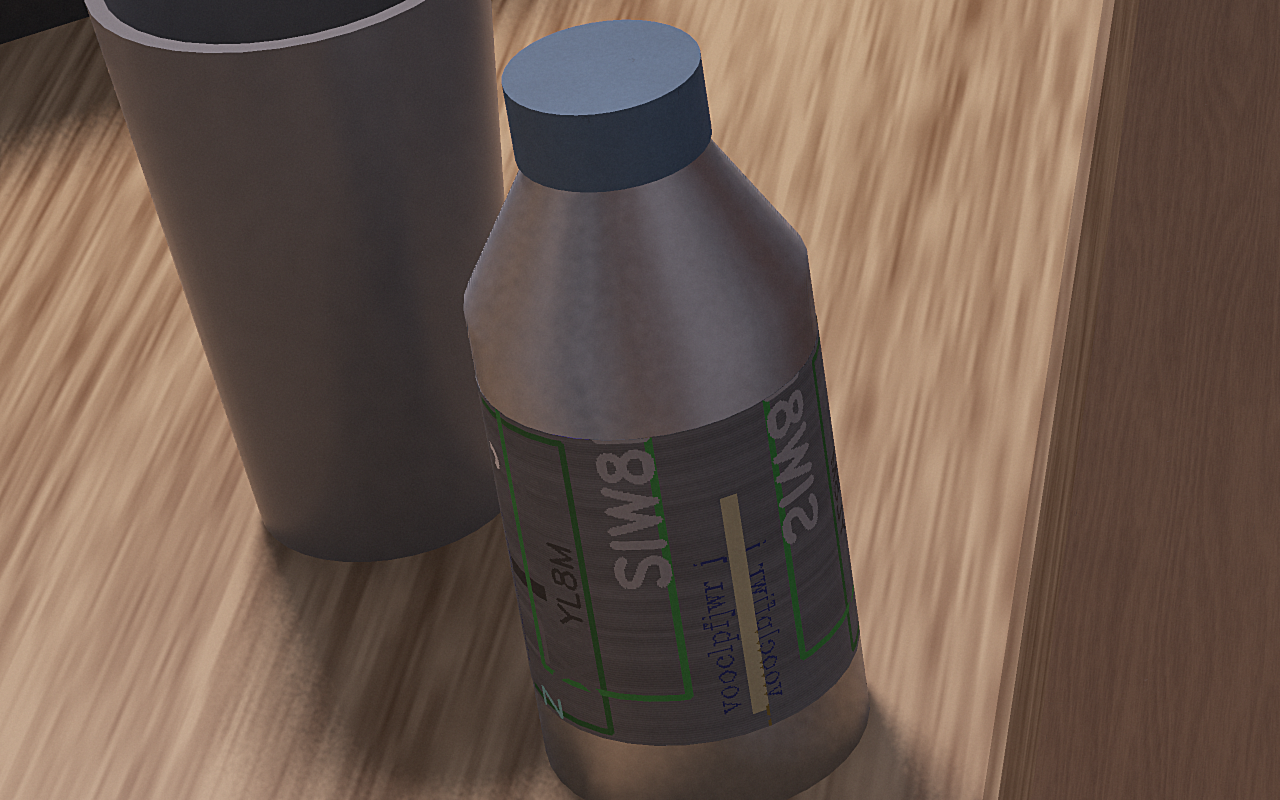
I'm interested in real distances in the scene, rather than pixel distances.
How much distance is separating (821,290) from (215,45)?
16.1 cm

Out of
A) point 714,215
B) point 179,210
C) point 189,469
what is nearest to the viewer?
point 714,215

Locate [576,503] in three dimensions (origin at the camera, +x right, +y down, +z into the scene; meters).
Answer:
(-0.010, 0.016, 0.667)

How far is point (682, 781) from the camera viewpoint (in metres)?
0.691

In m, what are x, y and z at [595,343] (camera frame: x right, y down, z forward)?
(-0.007, -0.008, 0.652)

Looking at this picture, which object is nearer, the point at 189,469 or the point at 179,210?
the point at 179,210

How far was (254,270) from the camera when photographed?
0.736 m

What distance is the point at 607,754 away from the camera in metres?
0.693

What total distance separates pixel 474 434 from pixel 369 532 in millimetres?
25

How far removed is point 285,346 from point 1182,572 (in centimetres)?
162.5

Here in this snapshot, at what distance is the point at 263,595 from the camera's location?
0.767m

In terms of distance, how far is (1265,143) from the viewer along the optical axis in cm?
270.9

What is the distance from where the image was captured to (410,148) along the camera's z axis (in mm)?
726

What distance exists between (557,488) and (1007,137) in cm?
23.0

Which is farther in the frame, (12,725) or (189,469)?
(189,469)

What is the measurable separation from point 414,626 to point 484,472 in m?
0.034

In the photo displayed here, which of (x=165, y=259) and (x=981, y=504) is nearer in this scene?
(x=981, y=504)

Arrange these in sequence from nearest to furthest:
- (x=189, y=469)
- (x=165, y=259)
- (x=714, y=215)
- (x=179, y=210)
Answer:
(x=714, y=215)
(x=179, y=210)
(x=189, y=469)
(x=165, y=259)

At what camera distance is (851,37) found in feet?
3.008

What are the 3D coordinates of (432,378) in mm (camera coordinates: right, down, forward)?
(-36, -4, 753)

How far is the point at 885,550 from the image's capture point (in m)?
0.752

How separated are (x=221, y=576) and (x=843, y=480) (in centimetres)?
11.1

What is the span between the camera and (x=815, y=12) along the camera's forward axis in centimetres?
92.9
